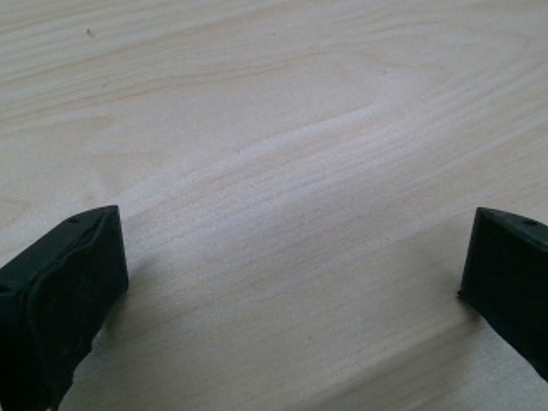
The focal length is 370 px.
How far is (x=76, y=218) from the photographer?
81mm

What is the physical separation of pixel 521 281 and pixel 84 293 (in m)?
0.088

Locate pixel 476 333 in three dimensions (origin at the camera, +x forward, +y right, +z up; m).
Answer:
(0.102, 0.055, -0.035)

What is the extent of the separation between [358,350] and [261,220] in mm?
45

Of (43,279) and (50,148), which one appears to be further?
(50,148)

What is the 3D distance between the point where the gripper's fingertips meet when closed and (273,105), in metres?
0.047

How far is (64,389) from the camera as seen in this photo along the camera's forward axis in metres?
0.066

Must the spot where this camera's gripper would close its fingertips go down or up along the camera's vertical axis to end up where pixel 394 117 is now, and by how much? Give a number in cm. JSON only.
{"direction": "up", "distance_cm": 3.8}

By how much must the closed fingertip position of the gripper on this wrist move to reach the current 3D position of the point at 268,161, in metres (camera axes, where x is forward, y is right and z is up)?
(0.008, -0.008, 0.022)

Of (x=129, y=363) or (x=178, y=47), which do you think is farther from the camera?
(x=178, y=47)

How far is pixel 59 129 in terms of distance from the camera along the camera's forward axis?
0.125 m

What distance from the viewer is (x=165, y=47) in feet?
0.467

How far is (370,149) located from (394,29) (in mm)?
58

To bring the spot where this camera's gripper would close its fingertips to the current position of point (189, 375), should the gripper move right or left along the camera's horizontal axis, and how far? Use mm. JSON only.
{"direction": "left", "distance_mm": 28}

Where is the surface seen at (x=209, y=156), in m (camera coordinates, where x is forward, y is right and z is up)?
(0.122, -0.021, 0.016)

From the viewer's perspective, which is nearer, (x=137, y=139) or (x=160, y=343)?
(x=160, y=343)

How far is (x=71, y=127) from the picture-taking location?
125mm

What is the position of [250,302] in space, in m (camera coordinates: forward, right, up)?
(0.103, -0.007, -0.027)

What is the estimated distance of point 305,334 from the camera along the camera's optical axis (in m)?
0.101

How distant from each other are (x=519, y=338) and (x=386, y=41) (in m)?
0.113

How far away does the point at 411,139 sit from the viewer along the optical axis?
0.127 meters

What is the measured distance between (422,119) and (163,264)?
0.098m

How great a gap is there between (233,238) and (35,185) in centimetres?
6.6

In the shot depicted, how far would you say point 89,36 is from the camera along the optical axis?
0.144 meters

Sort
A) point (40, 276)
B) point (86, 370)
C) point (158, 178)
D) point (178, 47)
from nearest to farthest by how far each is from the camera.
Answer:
point (40, 276) < point (86, 370) < point (158, 178) < point (178, 47)

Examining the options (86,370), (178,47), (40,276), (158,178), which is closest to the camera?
(40,276)

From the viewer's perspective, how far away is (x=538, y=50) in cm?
14.4
